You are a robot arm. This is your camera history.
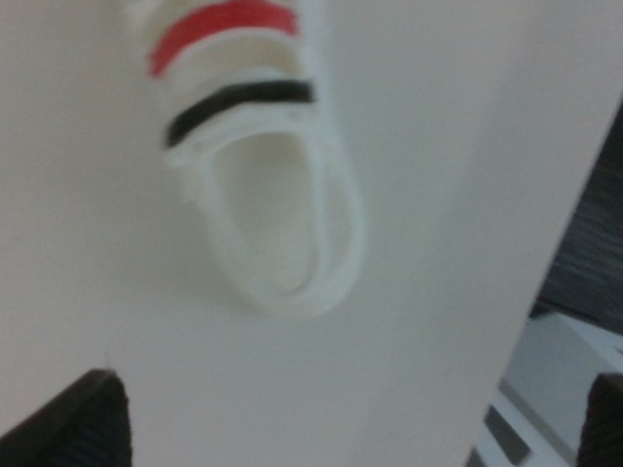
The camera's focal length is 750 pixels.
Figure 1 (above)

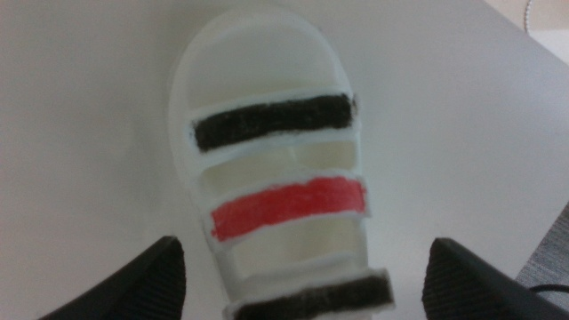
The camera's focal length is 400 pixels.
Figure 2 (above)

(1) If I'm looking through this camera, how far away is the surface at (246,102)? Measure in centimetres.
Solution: 10.9
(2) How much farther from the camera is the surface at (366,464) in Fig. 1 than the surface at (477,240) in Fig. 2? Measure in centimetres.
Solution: 8.7
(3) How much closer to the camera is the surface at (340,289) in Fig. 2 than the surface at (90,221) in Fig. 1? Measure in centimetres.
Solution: 15.6
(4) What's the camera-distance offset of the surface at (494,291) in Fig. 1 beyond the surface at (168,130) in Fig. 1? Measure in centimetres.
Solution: 3.4
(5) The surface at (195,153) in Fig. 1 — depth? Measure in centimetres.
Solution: 22.0
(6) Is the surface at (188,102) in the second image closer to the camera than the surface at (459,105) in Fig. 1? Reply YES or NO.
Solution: YES
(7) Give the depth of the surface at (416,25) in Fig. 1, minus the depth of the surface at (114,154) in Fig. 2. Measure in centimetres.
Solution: 9.8
